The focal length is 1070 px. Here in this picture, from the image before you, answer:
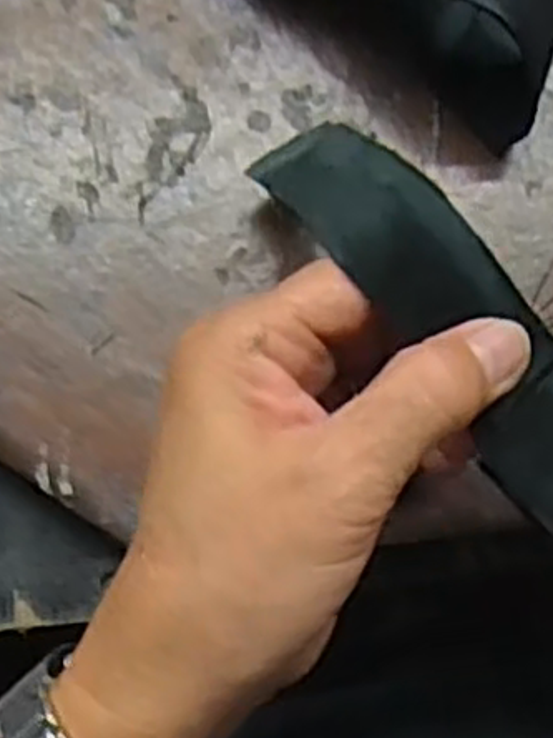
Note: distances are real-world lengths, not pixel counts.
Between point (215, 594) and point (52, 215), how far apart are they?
138mm

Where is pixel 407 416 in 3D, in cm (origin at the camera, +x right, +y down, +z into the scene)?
(2.8, 1.0, 22.7)

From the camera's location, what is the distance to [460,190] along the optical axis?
327 millimetres

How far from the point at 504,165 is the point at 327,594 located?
6.36 inches

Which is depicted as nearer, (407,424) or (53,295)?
(407,424)

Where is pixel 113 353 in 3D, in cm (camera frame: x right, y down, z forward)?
(-4.5, -0.3, 31.2)

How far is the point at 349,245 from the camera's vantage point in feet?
0.834

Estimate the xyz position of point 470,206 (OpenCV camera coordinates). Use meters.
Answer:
(0.058, -0.047, 0.326)

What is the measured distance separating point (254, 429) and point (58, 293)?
100 mm

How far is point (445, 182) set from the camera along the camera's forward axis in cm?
32.9

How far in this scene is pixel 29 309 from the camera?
313 mm

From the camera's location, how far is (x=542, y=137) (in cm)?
33.1

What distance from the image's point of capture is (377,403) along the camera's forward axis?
0.753ft

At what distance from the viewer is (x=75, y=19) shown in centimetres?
33.3

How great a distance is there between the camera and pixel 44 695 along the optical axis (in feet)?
0.805

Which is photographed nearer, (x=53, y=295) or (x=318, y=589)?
(x=318, y=589)

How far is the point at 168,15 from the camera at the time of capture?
0.334 metres

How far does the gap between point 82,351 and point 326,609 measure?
118mm

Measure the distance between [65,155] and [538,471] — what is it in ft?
0.539

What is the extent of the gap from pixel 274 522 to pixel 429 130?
15.6cm
